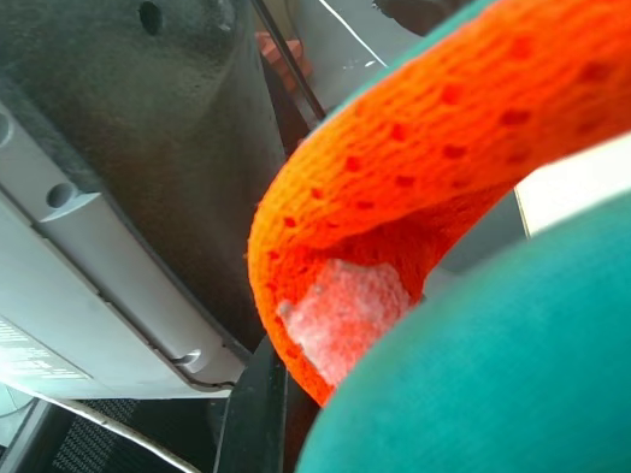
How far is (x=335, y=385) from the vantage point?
0.062m

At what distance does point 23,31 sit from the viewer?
0.108 m

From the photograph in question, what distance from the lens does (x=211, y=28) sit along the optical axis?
0.577ft

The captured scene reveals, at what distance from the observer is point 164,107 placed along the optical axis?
148mm

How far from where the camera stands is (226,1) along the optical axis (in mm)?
192

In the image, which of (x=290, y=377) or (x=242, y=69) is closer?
(x=290, y=377)

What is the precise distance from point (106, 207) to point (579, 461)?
0.126 meters

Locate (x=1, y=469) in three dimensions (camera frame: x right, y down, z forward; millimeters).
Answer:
(-162, 121, 240)

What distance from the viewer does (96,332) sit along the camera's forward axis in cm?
15.9

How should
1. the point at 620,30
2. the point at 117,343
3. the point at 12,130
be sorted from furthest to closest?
the point at 117,343 > the point at 12,130 > the point at 620,30

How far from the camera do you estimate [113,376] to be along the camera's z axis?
185 millimetres

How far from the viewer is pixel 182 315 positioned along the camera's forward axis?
0.172 m

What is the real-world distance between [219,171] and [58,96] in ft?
0.239

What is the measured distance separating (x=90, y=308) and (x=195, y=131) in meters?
0.068

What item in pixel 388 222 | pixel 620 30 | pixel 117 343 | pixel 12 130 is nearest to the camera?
pixel 620 30

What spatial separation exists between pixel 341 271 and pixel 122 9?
4.51 inches

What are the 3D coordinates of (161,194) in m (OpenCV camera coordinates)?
(-0.049, -0.013, 0.150)

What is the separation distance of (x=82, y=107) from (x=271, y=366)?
0.093 meters

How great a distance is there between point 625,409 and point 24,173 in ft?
0.432

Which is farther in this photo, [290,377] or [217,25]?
[217,25]

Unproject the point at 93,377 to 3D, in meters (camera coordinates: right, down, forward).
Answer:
(-0.088, 0.056, 0.186)

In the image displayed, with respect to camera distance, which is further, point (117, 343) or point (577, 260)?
point (117, 343)

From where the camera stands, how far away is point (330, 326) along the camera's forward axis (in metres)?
0.061
